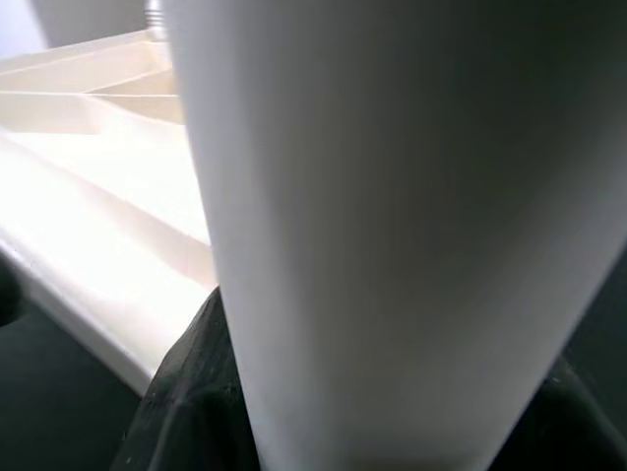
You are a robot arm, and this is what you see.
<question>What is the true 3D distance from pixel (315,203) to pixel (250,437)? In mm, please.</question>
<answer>37</answer>
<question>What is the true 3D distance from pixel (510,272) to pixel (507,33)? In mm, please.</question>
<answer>29</answer>
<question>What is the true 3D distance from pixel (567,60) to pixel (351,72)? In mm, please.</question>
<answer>22</answer>
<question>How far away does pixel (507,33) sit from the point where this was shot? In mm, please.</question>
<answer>39</answer>
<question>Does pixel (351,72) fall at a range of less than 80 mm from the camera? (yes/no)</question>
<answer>yes</answer>
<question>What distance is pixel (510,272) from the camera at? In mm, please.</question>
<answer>52</answer>
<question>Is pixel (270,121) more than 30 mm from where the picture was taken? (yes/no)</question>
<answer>yes</answer>
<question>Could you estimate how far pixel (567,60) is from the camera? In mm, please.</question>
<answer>41</answer>
